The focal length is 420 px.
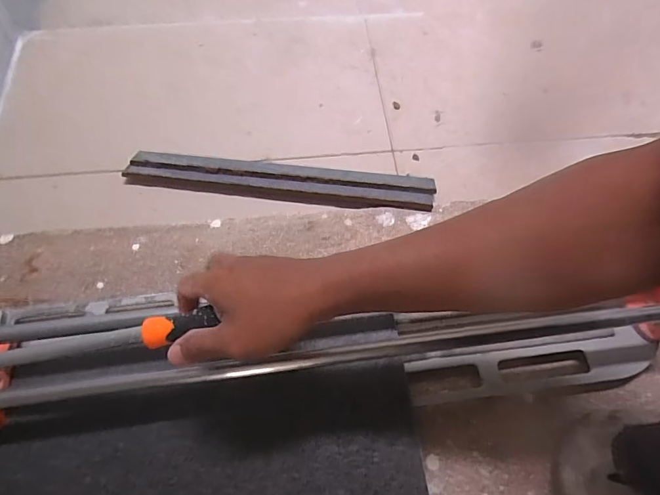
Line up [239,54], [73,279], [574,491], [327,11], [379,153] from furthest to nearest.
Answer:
[327,11], [239,54], [379,153], [73,279], [574,491]

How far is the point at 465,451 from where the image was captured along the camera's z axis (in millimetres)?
404

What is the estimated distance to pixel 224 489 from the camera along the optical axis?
363 mm

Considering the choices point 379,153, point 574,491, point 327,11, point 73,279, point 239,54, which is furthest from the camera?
point 327,11

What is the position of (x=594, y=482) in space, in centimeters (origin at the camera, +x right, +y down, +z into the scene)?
(22.4, 19.9, 35.2)

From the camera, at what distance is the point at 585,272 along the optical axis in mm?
252

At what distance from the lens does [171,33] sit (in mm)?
681

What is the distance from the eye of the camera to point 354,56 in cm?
66.4

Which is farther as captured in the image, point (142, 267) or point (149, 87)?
point (149, 87)

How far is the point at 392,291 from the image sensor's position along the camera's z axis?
270 millimetres

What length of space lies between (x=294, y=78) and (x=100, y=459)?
539mm

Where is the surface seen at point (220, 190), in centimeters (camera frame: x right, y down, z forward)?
(-14.4, -7.4, 54.2)

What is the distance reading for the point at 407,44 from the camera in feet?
2.263

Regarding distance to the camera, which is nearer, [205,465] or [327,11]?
[205,465]

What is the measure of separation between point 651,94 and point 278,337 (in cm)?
68.9

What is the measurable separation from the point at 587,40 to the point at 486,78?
20.8cm

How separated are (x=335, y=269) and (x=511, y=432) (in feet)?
0.914

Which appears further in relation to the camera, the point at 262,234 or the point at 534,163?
the point at 534,163

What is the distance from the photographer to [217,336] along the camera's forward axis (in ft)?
0.924

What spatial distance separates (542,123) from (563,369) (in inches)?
14.35

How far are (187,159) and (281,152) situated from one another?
0.411 ft

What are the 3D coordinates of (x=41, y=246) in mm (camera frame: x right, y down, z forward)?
(-343, -1, 494)

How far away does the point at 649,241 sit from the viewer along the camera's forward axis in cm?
24.0
